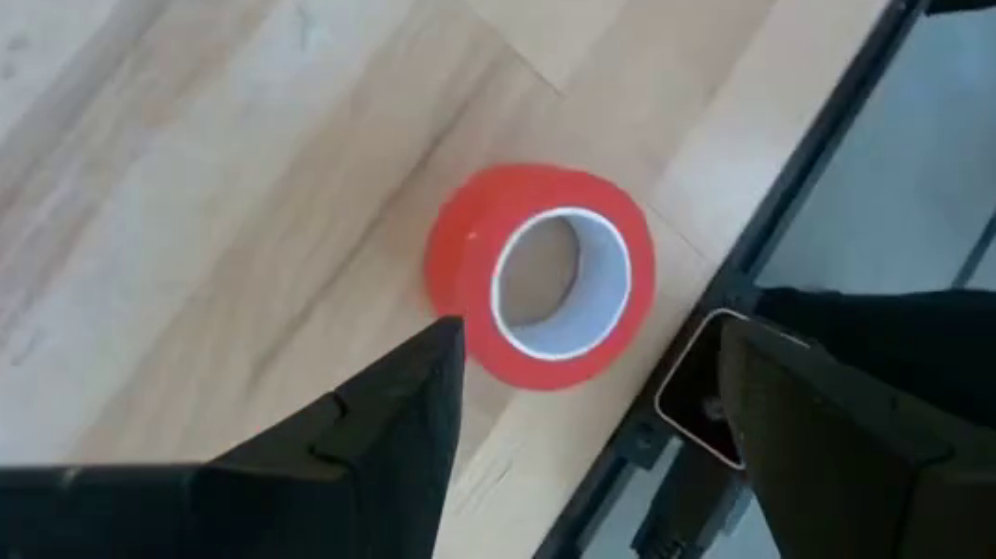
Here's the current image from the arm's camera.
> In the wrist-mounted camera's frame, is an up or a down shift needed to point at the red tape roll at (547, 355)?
down
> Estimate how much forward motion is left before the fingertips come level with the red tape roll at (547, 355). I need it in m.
0.040 m
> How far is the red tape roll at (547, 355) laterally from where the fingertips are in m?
0.006 m left
